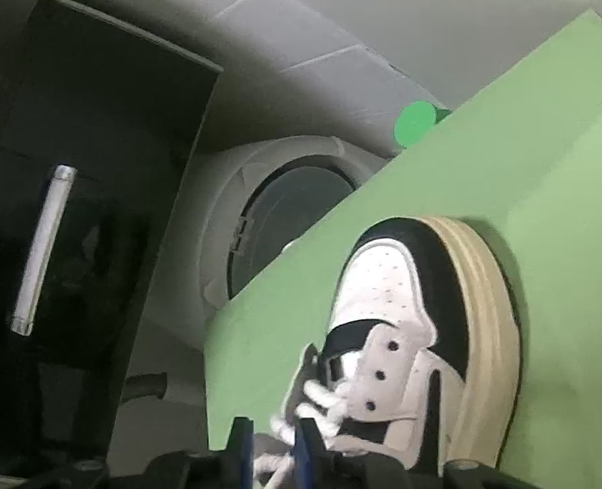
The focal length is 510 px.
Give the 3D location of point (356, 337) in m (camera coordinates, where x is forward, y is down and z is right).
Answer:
(0.224, 0.042, 0.025)

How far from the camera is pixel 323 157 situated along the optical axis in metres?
0.578

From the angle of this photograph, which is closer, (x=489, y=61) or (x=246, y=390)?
(x=489, y=61)

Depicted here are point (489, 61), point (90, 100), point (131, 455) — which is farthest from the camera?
point (131, 455)

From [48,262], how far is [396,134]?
32.4cm

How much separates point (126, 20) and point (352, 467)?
49.6cm

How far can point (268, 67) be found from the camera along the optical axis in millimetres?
510

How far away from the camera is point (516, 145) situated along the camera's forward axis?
0.928 ft

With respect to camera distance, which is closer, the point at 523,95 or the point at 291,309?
the point at 523,95

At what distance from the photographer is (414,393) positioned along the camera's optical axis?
20.0cm

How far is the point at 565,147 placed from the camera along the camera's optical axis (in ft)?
0.839

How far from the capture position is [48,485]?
7.3 centimetres

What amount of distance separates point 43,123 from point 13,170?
5.0 centimetres

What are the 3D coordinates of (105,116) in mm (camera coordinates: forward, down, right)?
(428, -121, -175)

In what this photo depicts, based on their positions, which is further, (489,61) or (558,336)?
(489,61)

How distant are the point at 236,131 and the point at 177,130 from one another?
237mm

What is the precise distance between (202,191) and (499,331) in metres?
0.401

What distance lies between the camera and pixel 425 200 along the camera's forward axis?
0.329m

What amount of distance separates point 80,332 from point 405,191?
305 millimetres

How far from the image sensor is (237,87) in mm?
576

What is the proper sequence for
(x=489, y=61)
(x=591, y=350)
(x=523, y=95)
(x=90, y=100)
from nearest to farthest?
(x=591, y=350)
(x=523, y=95)
(x=489, y=61)
(x=90, y=100)

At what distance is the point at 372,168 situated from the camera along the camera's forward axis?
2.015ft

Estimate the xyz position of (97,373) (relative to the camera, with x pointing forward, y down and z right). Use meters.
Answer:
(0.436, 0.118, -0.190)
